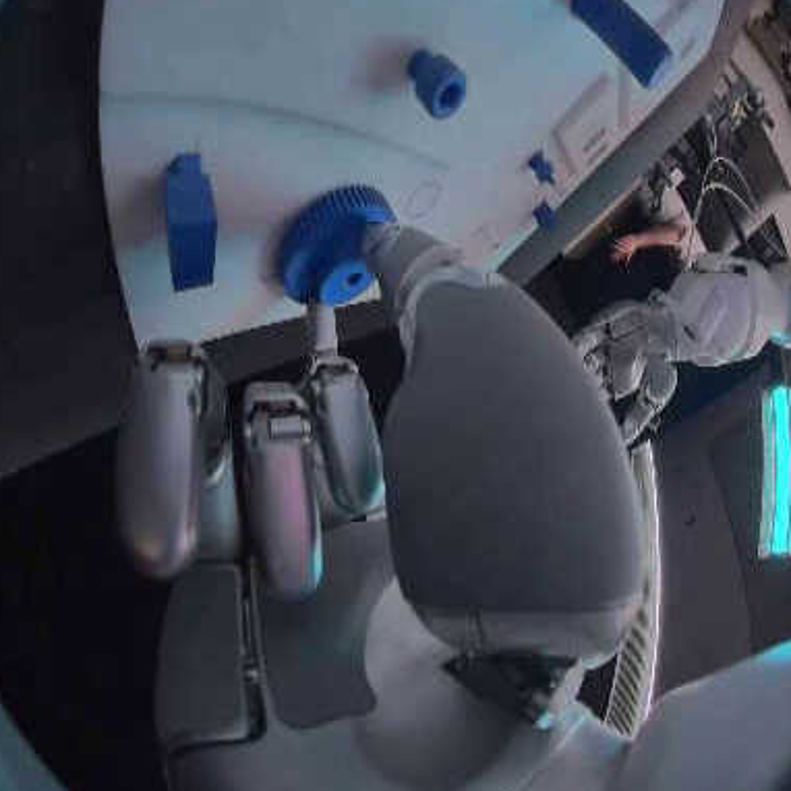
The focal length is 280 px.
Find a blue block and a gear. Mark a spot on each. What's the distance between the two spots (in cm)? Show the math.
Blue block: at (191, 218), depth ≈ 5.6 cm
Gear: at (332, 245), depth ≈ 12.6 cm
Difference across the image ≈ 2.6 cm
Depth difference = 12.6 - 5.6 = 7.0 cm
Straight-line distance = √(difference across the image² + depth difference²) = √(2.6² + 7.0²) = 7.5 cm
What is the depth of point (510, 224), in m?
0.266
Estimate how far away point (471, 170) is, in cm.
15.3
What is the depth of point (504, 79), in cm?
9.7
